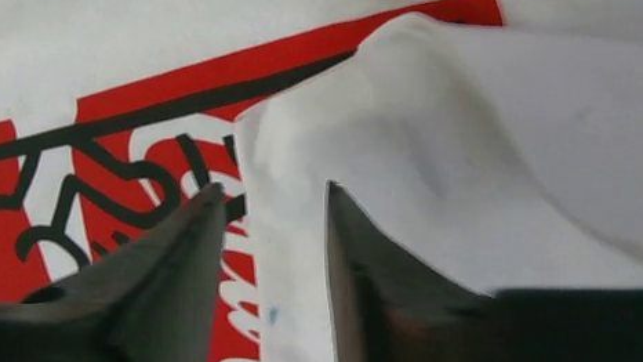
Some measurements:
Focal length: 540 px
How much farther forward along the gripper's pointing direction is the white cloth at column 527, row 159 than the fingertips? About 0.8 inches
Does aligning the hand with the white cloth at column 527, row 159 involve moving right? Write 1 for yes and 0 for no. 1
